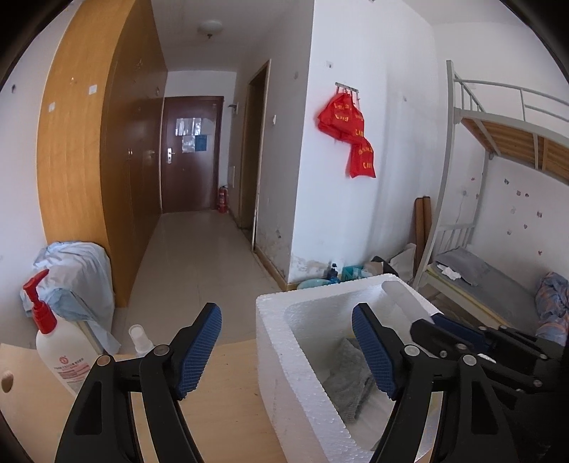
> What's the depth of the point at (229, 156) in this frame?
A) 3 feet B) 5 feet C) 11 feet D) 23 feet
C
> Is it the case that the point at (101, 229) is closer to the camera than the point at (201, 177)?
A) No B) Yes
B
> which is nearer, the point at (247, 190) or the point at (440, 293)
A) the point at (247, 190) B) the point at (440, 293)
B
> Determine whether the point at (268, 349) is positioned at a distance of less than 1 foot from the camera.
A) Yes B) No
A
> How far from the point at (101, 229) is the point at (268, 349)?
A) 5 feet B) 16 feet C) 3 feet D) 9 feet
A
